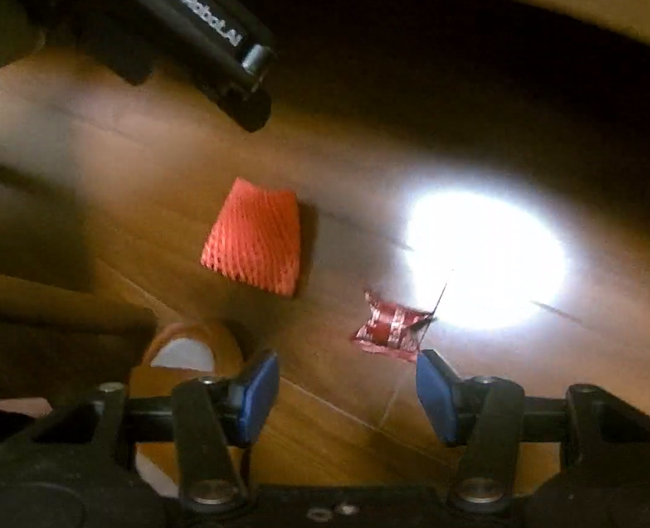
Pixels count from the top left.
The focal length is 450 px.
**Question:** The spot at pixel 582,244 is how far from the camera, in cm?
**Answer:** 32.2

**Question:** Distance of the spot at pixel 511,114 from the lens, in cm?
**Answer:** 35.4

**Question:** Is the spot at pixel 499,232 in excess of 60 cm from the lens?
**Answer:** No.

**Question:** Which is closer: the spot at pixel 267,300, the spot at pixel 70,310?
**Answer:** spot at pixel 70,310

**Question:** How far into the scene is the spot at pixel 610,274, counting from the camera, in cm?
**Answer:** 31.2

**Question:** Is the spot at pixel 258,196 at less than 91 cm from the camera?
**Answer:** Yes.

